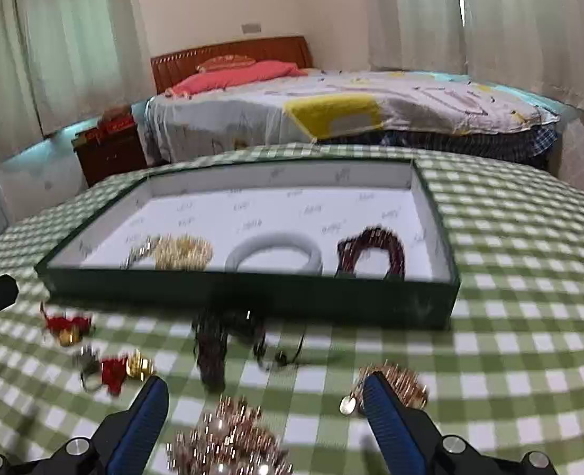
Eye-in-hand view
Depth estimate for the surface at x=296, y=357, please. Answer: 16.4 centimeters
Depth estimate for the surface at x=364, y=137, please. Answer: 66.6 centimeters
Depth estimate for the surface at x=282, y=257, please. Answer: 24.8 centimeters
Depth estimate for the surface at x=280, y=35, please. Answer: 257.3 centimeters
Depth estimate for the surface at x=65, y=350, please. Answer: 18.2 centimeters
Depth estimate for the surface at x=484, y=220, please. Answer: 27.9 centimeters
